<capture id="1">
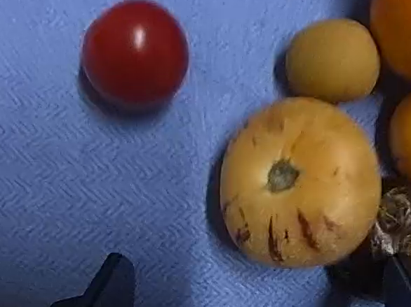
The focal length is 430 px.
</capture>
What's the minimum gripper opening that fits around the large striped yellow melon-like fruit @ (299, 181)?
About 4.3 cm
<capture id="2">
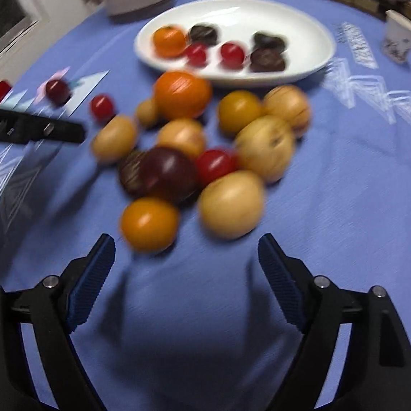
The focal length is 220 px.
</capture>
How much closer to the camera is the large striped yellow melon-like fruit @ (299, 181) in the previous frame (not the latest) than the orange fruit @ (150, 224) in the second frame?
2.3 cm
